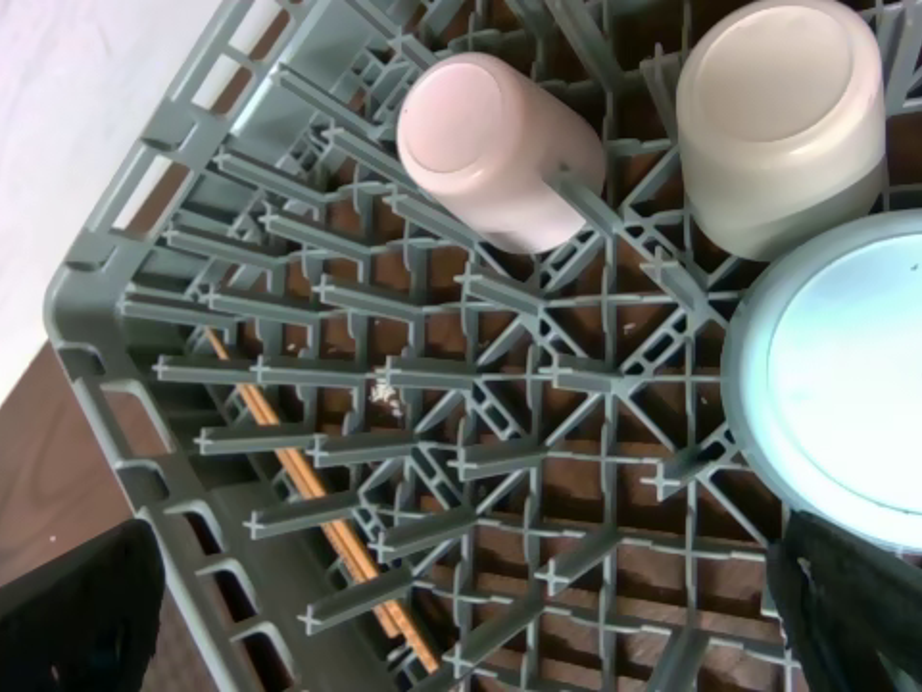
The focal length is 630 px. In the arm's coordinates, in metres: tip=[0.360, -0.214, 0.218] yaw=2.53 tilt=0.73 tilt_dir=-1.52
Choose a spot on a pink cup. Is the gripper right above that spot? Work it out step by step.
Pink cup: pixel (492, 143)
Going straight down, the gripper lands at: (677, 478)
Gap right in the image ≈ -0.050 m
Gap up in the image ≈ 0.126 m
Image right, in the arm's axes = (cos(yaw), sin(yaw)) = (cos(2.53), sin(2.53)) = (-0.819, 0.574)
Image up, in the arm's axes = (-sin(yaw), cos(yaw)) = (-0.574, -0.819)
Move = gap right × image right + gap up × image up = -0.050 × (-0.819, 0.574) + 0.126 × (-0.574, -0.819) = (-0.031, -0.132) m
Goal = tip + move = (0.360, -0.214) + (-0.031, -0.132) = (0.329, -0.346) m
Distance to move = √((-0.031)² + (-0.132)²) = 0.136 m
Lined up (within 0.02 m)? 0.136 ≥ 0.02, so no
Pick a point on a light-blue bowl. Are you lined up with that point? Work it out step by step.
Light-blue bowl: pixel (915, 375)
Going straight down, the gripper lands at: (677, 478)
Gap right in the image ≈ 0.077 m
Gap up in the image ≈ 0.037 m
Image right, in the arm's axes = (cos(yaw), sin(yaw)) = (cos(2.53), sin(2.53)) = (-0.819, 0.574)
Image up, in the arm's axes = (-sin(yaw), cos(yaw)) = (-0.574, -0.819)
Move = gap right × image right + gap up × image up = 0.077 × (-0.819, 0.574) + 0.037 × (-0.574, -0.819) = (-0.084, 0.014) m
Goal = tip + move = (0.360, -0.214) + (-0.084, 0.014) = (0.276, -0.200) m
Distance to move = √((-0.084)² + 0.014²) = 0.085 m
Lined up (within 0.02 m)? 0.085 ≥ 0.02, so no
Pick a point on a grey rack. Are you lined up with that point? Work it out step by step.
Grey rack: pixel (177, 289)
Going straight down, the gripper lands at: (677, 478)
Gap right in the image ≈ -0.337 m
Gap up in the image ≈ 0.113 m
Image right, in the arm's axes = (cos(yaw), sin(yaw)) = (cos(2.53), sin(2.53)) = (-0.819, 0.574)
Image up, in the arm's axes = (-sin(yaw), cos(yaw)) = (-0.574, -0.819)
Move = gap right × image right + gap up × image up = -0.337 × (-0.819, 0.574) + 0.113 × (-0.574, -0.819) = (0.211, -0.286) m
Goal = tip + move = (0.360, -0.214) + (0.211, -0.286) = (0.571, -0.500) m
Distance to move = √(0.211² + (-0.286)²) = 0.355 m
Lined up (within 0.02 m)? 0.355 ≥ 0.02, so no
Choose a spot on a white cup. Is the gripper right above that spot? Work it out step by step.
White cup: pixel (786, 125)
Going straight down, the gripper lands at: (677, 478)
Gap right in the image ≈ 0.048 m
Gap up in the image ≈ 0.112 m
Image right, in the arm's axes = (cos(yaw), sin(yaw)) = (cos(2.53), sin(2.53)) = (-0.819, 0.574)
Image up, in the arm's axes = (-sin(yaw), cos(yaw)) = (-0.574, -0.819)
Move = gap right × image right + gap up × image up = 0.048 × (-0.819, 0.574) + 0.112 × (-0.574, -0.819) = (-0.104, -0.064) m
Goal = tip + move = (0.360, -0.214) + (-0.104, -0.064) = (0.256, -0.278) m
Distance to move = √((-0.104)² + (-0.064)²) = 0.122 m
Lined up (within 0.02 m)? 0.122 ≥ 0.02, so no
